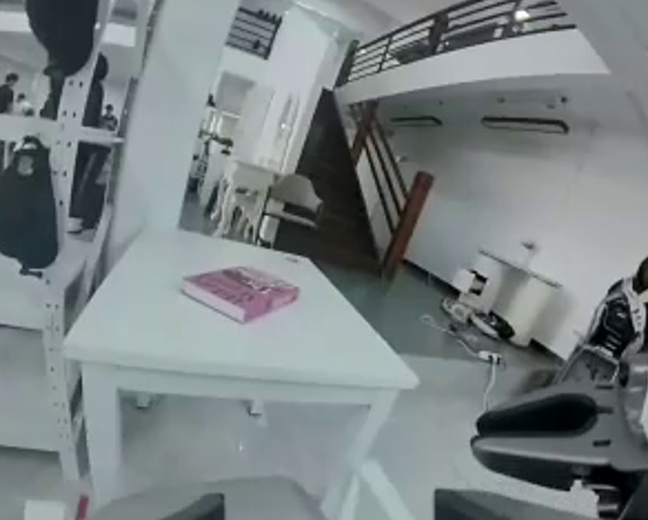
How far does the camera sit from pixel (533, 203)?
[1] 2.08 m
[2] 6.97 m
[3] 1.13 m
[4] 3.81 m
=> 4
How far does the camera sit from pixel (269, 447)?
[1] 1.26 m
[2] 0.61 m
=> 1
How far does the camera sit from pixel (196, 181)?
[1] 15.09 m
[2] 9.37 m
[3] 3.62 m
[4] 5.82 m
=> 4
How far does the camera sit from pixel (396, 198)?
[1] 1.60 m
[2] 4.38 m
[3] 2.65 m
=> 2
